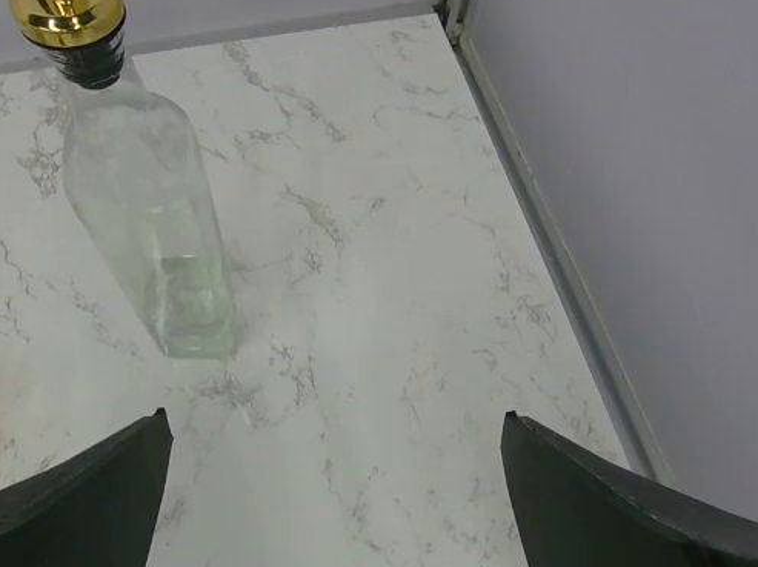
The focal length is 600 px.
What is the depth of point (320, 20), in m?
0.56
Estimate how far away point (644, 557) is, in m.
0.08
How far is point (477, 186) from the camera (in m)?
0.49
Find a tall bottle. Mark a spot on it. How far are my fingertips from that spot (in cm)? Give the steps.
Where the fingertips would meet: at (332, 431), depth: about 14.9 cm
Tall bottle: at (136, 185), depth: about 24.9 cm
Ahead = object depth - fingertip depth = 24.9 - 14.9 = 10.0 cm
Right of the fingertips: about -8.3 cm
Down from the fingertips: about -8.8 cm
Straight-line distance = sqrt(ahead^2 + right^2 + down^2) = sqrt(10.0^2 + (-8.3)^2 + (-8.8)^2) = 15.7 cm
